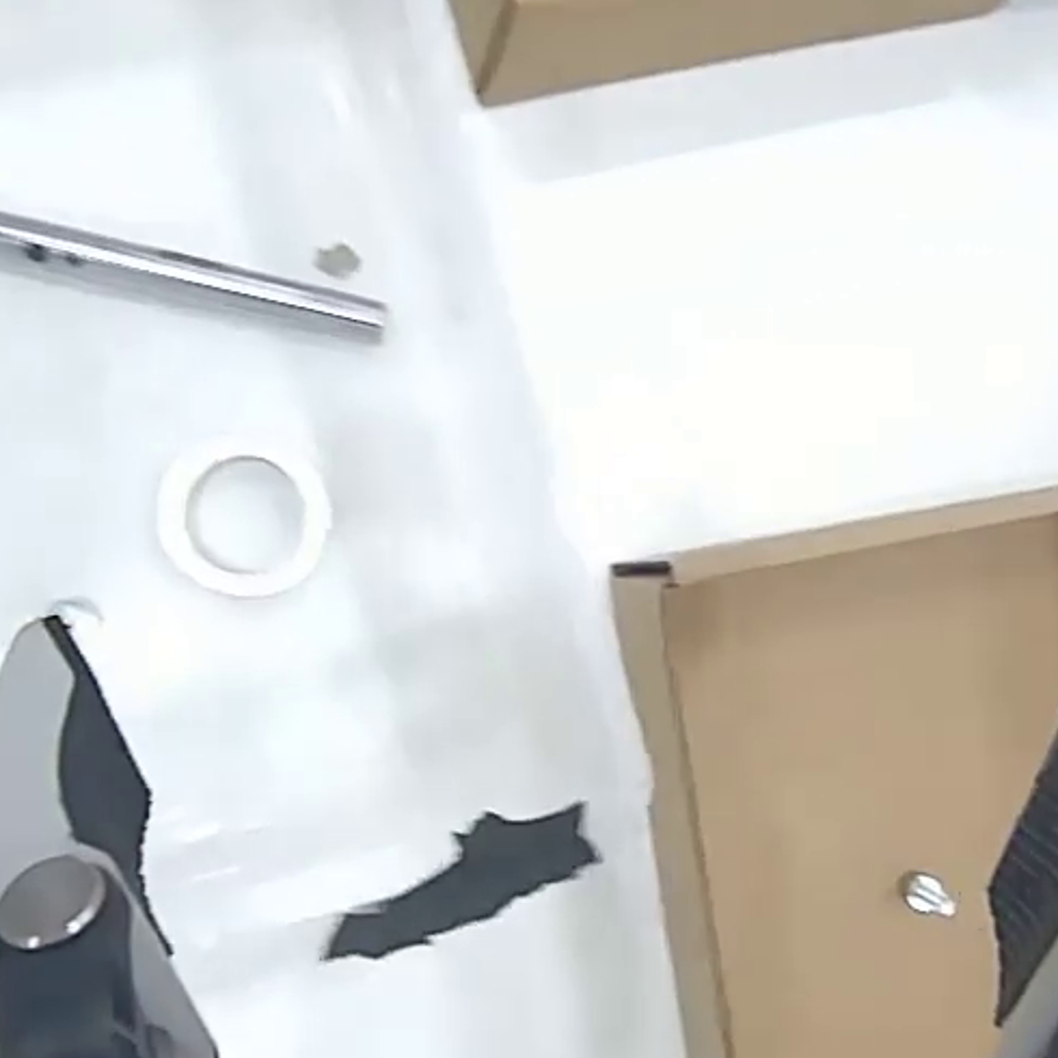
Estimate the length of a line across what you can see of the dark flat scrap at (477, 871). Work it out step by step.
Actual size ~ 6.8 cm
Edges: (323, 951), (584, 817)
Size in the image = sqrt((584 - 323)**2 + (951 - 817)**2) = 293 px
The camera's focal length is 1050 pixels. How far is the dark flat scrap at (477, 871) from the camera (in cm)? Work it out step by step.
Depth = focal length * actual size / size in the image = 1050 * 6.8 / 293 = 24.4 cm
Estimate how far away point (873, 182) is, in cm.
39.4
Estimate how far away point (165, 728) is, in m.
0.321
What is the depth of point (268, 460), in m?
0.328
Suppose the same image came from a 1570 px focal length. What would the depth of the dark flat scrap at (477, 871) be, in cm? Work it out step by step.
Depth = focal length * actual size / size in the image = 1570 * 6.8 / 293 = 36.4 cm
